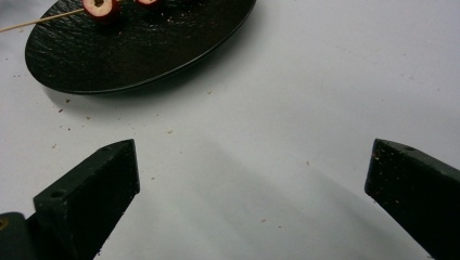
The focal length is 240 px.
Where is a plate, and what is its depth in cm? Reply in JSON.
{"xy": [90, 57], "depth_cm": 19.6}
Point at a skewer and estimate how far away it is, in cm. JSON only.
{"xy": [75, 12], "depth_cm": 23.4}
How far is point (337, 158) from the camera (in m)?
0.12
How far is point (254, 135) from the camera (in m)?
0.14
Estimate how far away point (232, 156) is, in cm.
13.7
